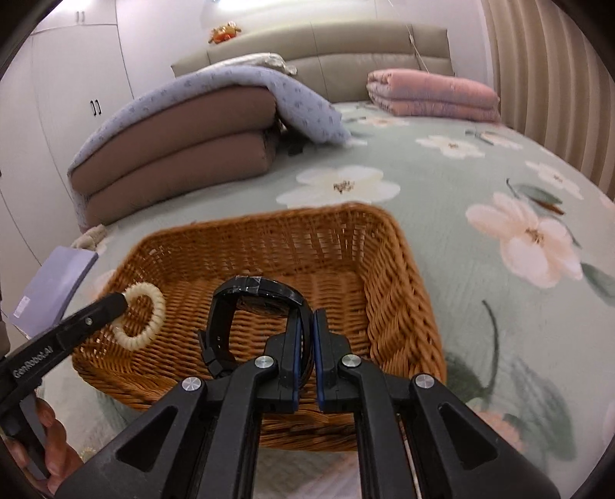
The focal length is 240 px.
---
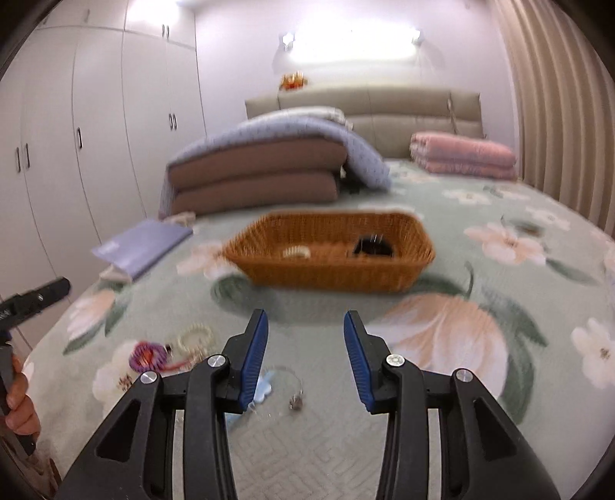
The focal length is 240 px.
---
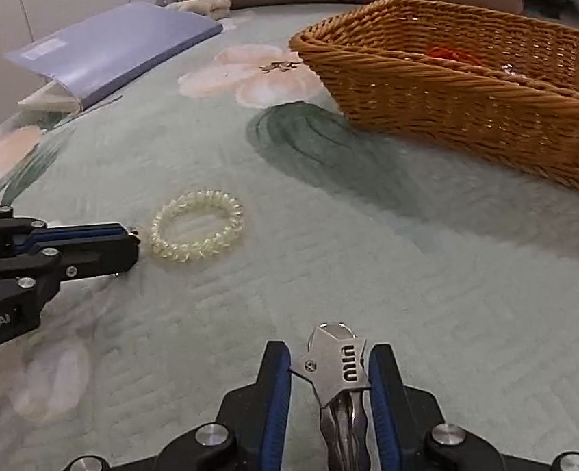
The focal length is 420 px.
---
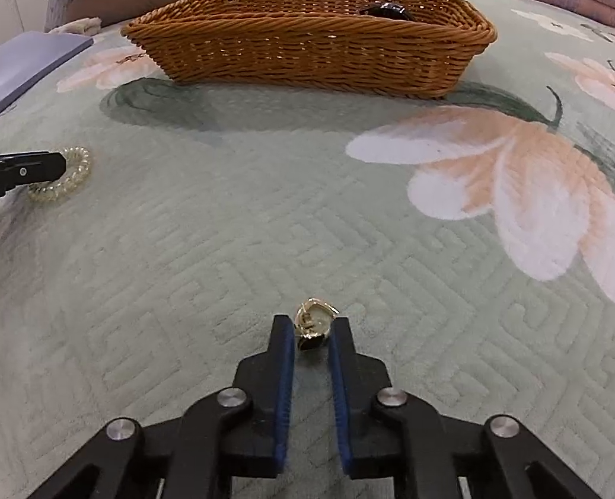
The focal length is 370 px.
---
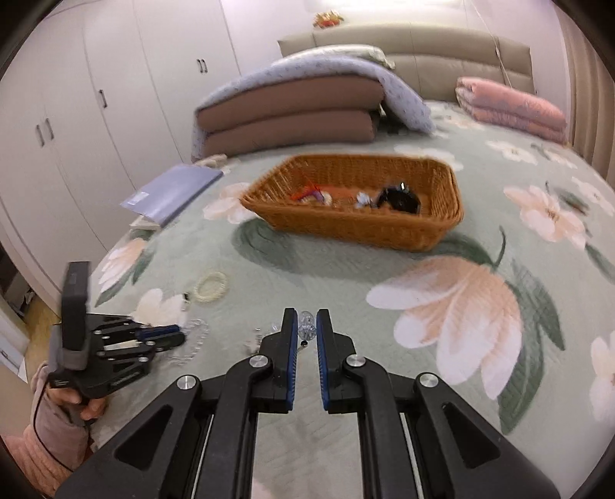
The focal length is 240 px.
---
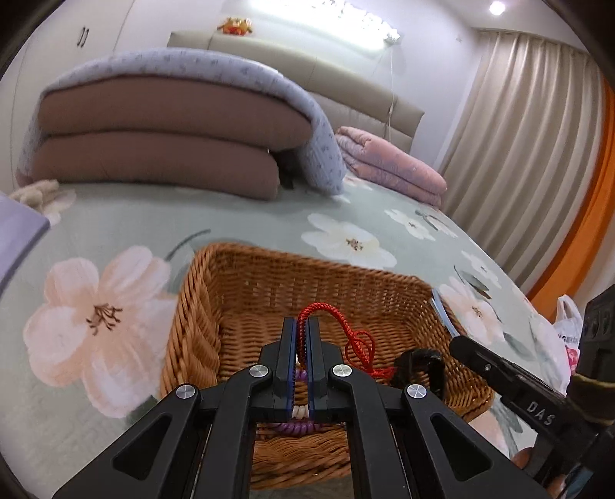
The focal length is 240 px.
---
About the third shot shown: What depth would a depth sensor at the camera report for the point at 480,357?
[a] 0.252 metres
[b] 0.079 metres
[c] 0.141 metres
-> c
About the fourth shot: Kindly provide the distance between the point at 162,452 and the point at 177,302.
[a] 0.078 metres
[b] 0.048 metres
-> a
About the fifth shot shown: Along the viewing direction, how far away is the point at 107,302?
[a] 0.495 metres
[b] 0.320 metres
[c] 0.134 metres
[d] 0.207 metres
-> b
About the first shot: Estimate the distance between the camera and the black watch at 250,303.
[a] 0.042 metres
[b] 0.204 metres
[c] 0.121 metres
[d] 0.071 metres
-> c
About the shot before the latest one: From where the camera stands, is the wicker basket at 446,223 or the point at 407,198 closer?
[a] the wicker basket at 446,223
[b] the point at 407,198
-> a
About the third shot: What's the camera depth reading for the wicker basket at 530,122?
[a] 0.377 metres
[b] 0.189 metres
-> b
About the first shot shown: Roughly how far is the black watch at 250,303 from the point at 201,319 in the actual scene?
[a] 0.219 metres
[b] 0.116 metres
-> b
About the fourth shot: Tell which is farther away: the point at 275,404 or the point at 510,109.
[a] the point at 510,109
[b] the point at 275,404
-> a
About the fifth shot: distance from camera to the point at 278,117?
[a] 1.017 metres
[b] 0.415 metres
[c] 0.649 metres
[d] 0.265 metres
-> c
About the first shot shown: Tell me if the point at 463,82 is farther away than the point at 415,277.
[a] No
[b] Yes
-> b
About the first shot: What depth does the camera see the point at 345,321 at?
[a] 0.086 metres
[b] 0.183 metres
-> b
